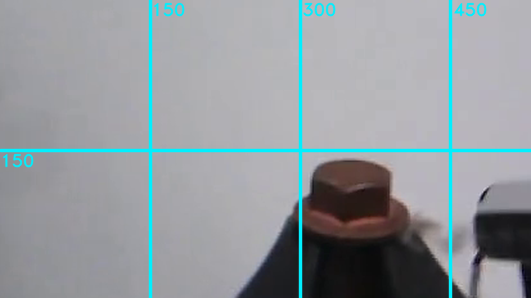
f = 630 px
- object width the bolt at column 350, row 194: 1.4 centimetres.
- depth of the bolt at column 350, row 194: 10.7 centimetres.
